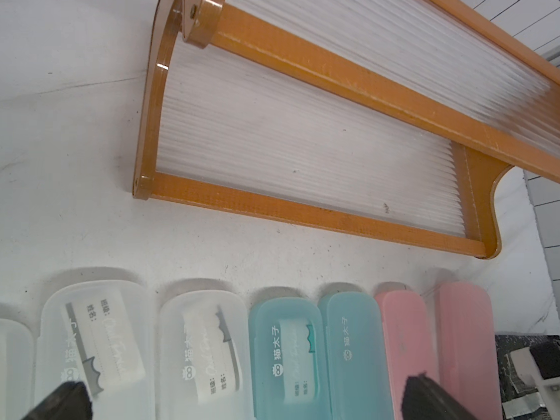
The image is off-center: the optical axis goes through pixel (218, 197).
From the gripper camera's point of view, where exactly is the white label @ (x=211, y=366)? Please answer with x, y, z in metres using the axes x right, y up, z backward.
(-0.017, -0.129, -0.280)

